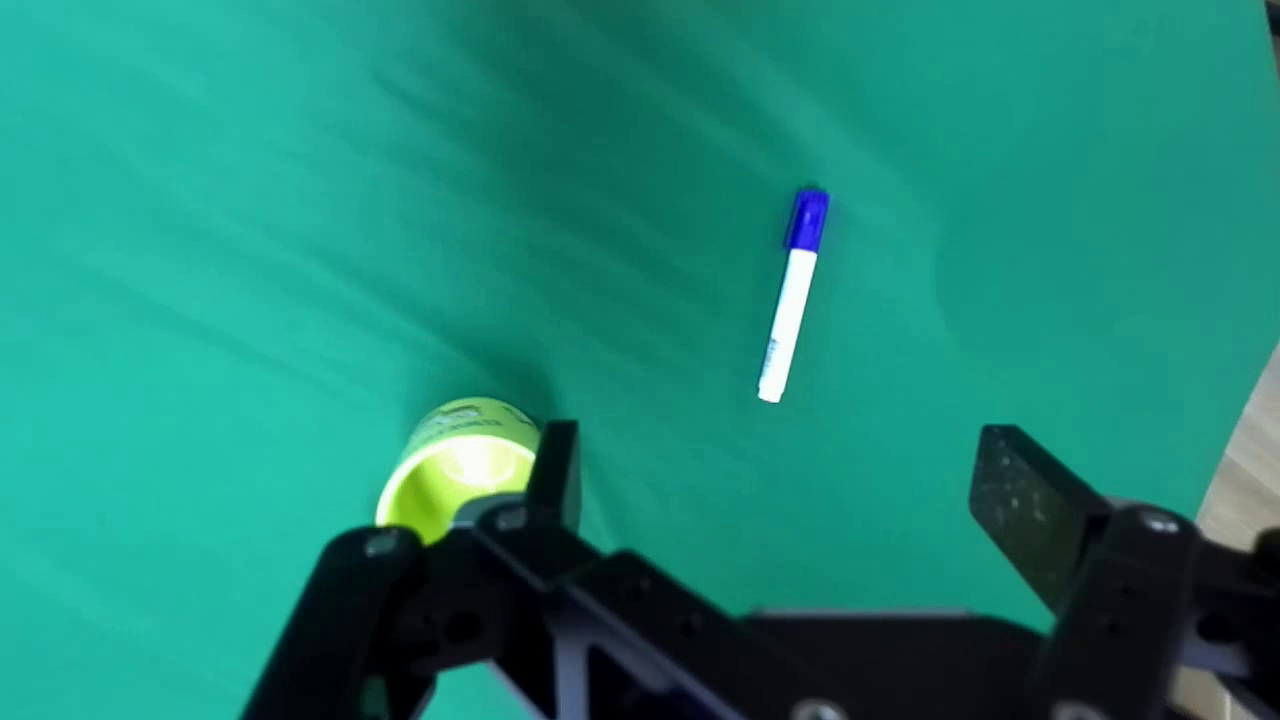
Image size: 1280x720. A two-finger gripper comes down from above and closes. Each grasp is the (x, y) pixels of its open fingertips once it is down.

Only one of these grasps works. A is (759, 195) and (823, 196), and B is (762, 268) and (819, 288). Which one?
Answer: B

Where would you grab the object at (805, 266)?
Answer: [[761, 291], [813, 302]]

